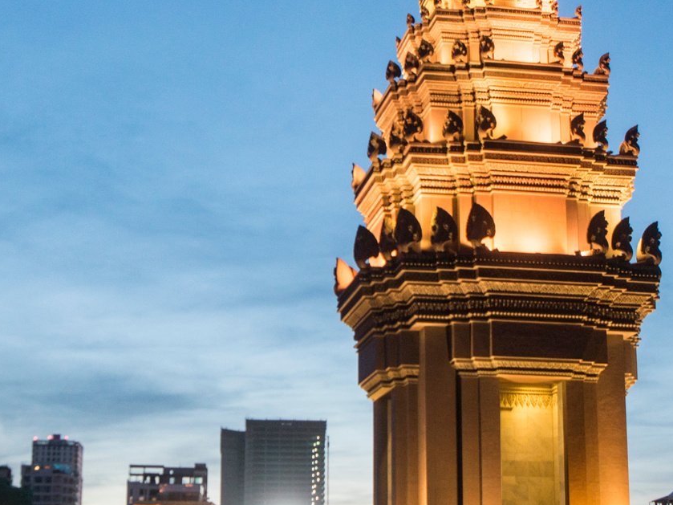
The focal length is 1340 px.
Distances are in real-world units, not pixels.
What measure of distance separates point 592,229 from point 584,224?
2.96 ft

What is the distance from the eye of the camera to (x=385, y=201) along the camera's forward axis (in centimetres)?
4296

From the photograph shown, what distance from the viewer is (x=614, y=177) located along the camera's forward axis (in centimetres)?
4254

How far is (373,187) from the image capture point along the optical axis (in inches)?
1714

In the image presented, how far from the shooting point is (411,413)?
40.1 meters

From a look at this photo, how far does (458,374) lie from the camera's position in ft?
128

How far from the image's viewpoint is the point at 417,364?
1564 inches

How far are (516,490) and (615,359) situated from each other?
491 cm

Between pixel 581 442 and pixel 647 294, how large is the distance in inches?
207

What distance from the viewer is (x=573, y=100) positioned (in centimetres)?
4298

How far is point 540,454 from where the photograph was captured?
40.6 meters

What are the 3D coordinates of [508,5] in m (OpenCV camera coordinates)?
(5.44, -7.83, 43.79)

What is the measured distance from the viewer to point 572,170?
41.2m

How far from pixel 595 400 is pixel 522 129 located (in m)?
8.63

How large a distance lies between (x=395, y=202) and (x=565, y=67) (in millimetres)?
6776

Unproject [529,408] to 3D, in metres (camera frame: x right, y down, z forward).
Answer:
(5.83, 4.72, 40.84)

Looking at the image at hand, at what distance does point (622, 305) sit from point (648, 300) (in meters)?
1.21

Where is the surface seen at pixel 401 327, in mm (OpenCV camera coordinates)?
(1915, 2229, 39982)
